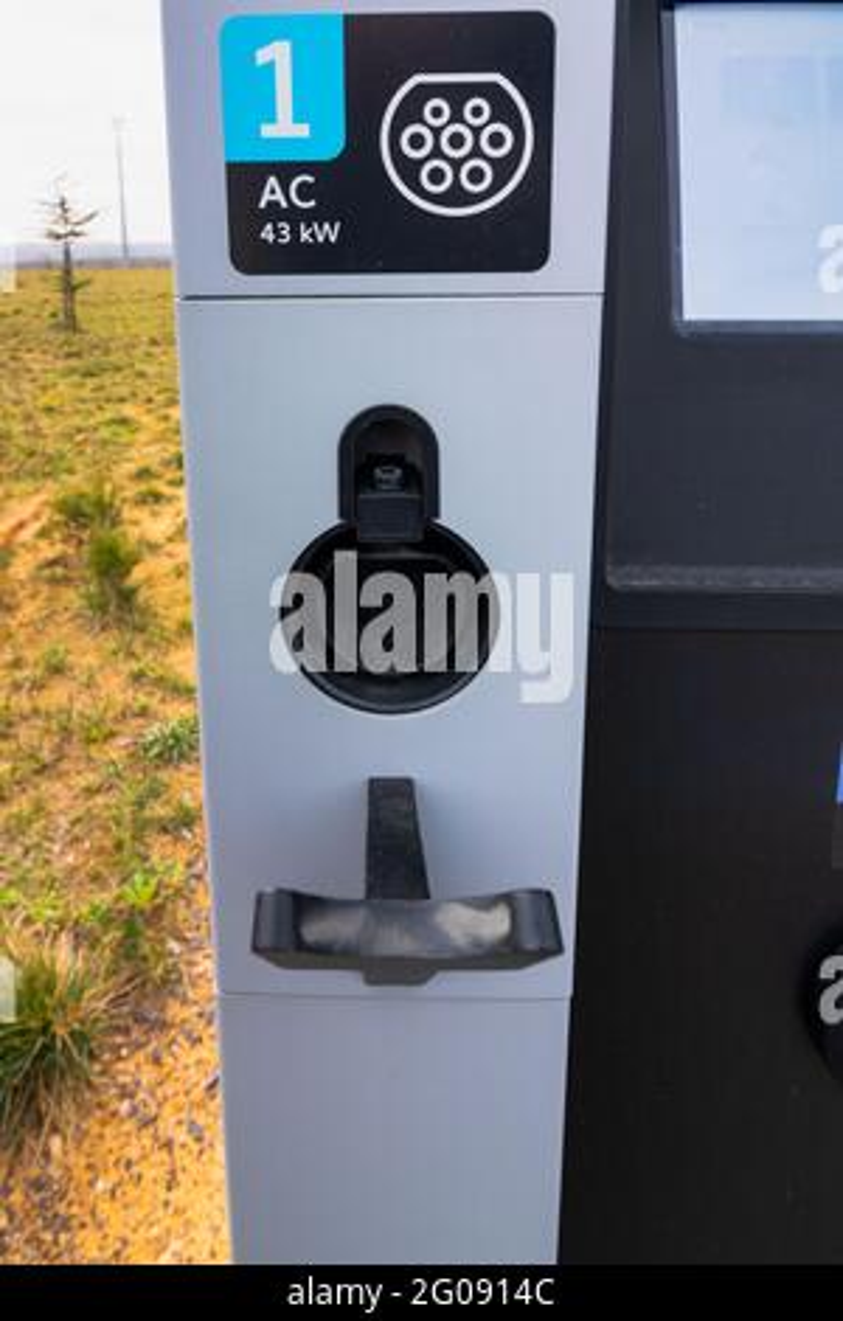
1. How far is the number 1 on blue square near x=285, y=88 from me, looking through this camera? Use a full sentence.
In camera coordinates, the number 1 on blue square near x=285, y=88 has a depth of 68.7 cm.
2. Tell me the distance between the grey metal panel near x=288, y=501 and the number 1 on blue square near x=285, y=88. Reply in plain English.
Straight-line distance, the grey metal panel near x=288, y=501 to the number 1 on blue square near x=285, y=88: 15.5 cm.
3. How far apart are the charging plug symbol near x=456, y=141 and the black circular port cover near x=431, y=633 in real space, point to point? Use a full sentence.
The segment joining the charging plug symbol near x=456, y=141 and the black circular port cover near x=431, y=633 has a length of 19.5 cm.
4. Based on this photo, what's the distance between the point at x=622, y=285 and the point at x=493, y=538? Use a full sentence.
Measured point to point, the point at x=622, y=285 and the point at x=493, y=538 are 13.0 cm apart.
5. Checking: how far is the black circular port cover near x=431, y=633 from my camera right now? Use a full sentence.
From the viewpoint of this photo, the black circular port cover near x=431, y=633 is 75.6 cm away.
